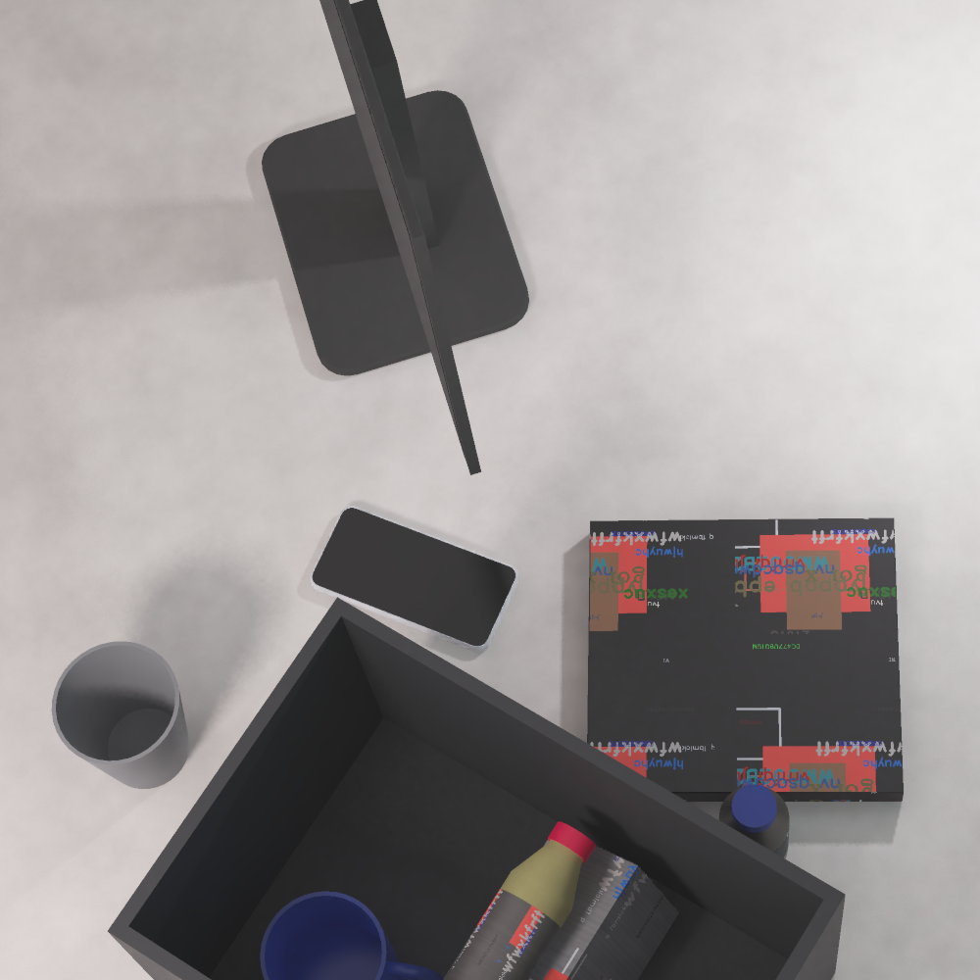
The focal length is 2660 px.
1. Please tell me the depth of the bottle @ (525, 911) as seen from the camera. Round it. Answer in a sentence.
The depth is 1.7 metres.
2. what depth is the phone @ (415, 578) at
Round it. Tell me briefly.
About 2.0 metres.
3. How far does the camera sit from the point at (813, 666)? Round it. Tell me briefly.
Maybe 1.9 metres.
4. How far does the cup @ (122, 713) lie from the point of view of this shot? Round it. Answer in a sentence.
It's 1.9 metres away.
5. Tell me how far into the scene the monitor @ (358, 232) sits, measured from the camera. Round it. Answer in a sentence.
I'd estimate 2.1 metres.
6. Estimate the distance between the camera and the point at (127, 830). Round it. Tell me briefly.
1.9 metres, roughly.
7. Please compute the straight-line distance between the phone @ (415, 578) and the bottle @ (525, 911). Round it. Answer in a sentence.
That's roughly 0.3 metres.
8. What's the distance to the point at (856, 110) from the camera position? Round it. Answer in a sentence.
The point at (856, 110) sits about 2.1 metres away.
